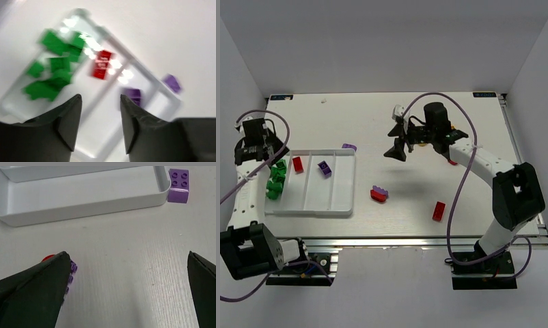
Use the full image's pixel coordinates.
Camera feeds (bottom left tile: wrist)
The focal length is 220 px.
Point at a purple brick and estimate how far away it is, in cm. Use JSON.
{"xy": [179, 185], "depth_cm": 35.7}
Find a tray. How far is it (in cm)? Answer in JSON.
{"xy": [82, 207], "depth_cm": 32.8}
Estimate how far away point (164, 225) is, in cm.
35.4
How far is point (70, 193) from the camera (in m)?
0.371
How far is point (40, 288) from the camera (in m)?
0.106
